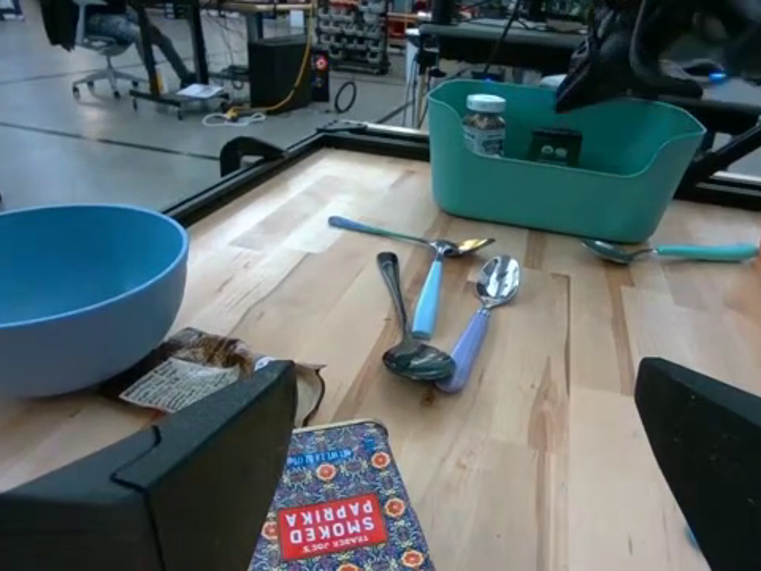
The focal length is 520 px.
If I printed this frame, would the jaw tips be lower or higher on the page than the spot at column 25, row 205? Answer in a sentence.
The jaw tips are lower in the frame.
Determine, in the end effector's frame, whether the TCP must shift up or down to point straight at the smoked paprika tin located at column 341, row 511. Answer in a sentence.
In the tool frame, the vertical direction toward the smoked paprika tin located at column 341, row 511 is down.
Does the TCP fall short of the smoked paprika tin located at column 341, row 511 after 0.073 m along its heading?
Nope
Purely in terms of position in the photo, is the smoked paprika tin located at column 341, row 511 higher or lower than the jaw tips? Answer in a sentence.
In the photo, the smoked paprika tin located at column 341, row 511 appears lower than the jaw tips.
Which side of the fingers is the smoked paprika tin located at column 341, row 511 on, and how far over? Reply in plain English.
Roughly 0.040 m left for the smoked paprika tin located at column 341, row 511.
